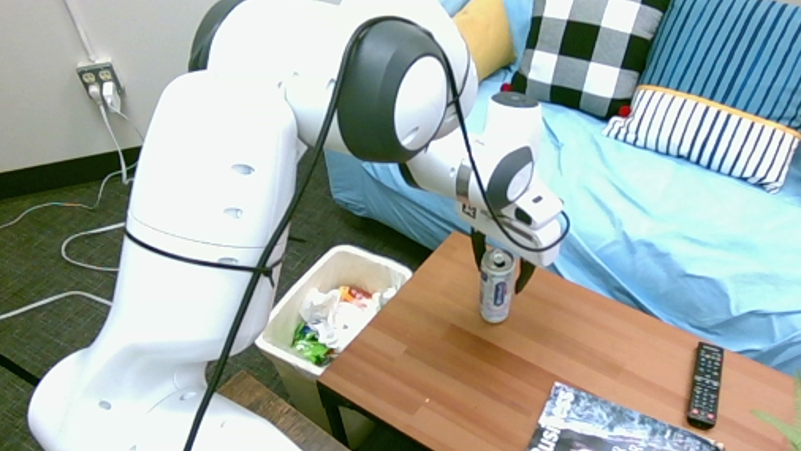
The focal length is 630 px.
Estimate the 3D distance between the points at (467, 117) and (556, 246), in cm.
37.4
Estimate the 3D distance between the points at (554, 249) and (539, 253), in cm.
2.6
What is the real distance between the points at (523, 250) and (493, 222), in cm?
7.0
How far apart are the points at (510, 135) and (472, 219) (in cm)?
23.9
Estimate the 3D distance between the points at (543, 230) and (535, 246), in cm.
3.5
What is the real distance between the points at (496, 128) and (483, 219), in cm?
21.8
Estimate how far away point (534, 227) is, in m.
0.925
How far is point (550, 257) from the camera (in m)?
0.967
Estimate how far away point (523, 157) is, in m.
0.837
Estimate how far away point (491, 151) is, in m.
0.823
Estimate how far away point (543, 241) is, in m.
0.939
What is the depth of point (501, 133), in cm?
83.6
